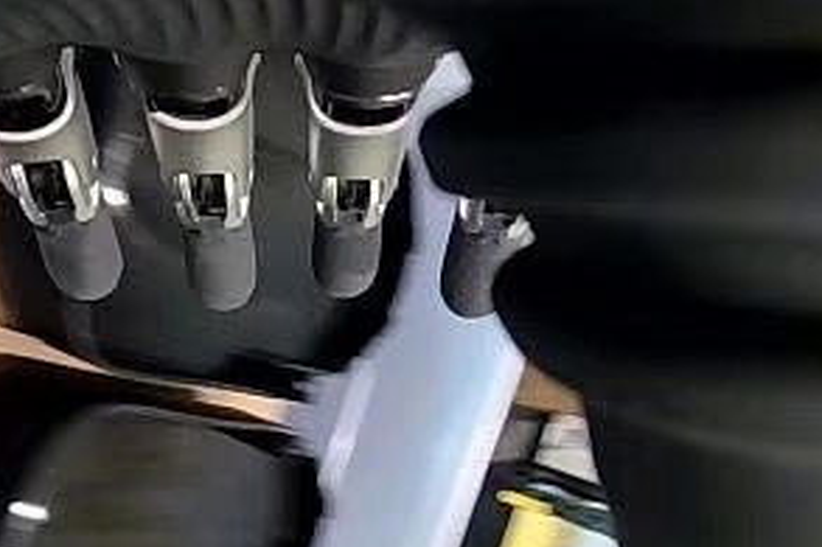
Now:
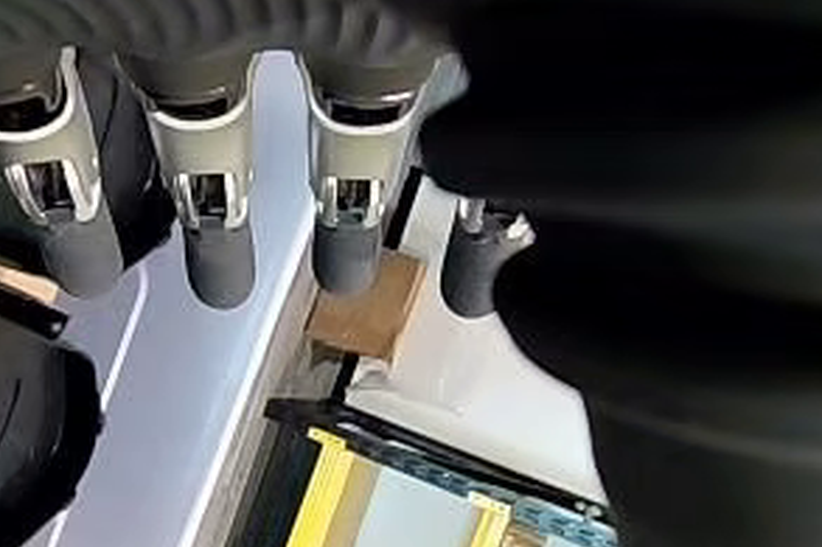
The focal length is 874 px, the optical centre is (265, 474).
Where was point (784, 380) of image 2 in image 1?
on the gripper
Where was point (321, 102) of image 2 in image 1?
on the gripper
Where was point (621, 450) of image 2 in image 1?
on the gripper
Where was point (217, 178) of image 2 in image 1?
on the gripper
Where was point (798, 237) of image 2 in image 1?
on the gripper
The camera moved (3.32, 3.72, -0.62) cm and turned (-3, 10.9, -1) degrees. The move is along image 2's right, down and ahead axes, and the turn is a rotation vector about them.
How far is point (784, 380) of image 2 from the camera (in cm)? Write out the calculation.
In image 1: it moves with the camera, so can't triangulate
Depth by eye ≈ 5.0 cm
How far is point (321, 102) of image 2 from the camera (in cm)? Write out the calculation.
In image 1: it moves with the camera, so can't triangulate
Depth by eye ≈ 14.1 cm
